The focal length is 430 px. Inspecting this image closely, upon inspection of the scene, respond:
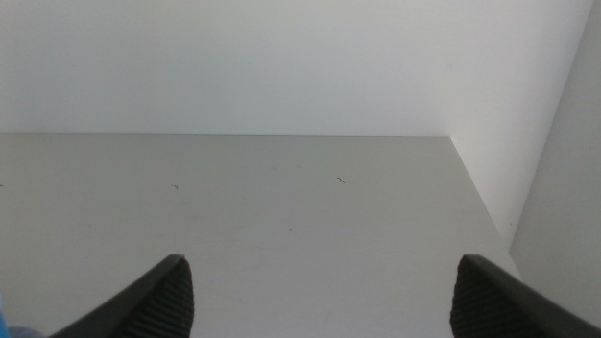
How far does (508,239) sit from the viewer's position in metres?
0.767

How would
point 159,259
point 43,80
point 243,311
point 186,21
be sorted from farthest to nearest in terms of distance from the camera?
point 43,80, point 186,21, point 159,259, point 243,311

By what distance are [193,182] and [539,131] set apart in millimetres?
510

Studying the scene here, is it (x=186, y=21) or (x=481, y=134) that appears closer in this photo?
(x=186, y=21)

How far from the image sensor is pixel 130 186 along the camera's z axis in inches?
21.95

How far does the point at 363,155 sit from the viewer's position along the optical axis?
620mm

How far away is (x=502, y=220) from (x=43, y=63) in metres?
0.762

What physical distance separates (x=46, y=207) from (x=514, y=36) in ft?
2.064

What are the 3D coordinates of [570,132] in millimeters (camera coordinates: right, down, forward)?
(373, -50, 600)

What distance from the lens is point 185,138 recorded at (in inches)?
26.10

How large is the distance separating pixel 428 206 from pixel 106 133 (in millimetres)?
493

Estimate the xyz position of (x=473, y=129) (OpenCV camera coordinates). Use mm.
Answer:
(261, -60, 655)

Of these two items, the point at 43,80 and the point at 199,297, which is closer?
the point at 199,297

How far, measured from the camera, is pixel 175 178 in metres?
0.572

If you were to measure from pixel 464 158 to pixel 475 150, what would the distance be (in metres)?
0.022

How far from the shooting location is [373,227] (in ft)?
1.590

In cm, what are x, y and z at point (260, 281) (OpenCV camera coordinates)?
(-3.8, 10.8, 41.9)

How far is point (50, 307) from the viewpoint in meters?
0.393

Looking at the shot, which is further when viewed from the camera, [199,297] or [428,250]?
[428,250]

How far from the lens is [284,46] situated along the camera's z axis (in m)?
0.597

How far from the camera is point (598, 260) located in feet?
1.768

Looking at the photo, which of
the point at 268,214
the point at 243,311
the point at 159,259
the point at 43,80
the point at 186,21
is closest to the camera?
the point at 243,311

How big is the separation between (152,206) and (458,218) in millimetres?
358
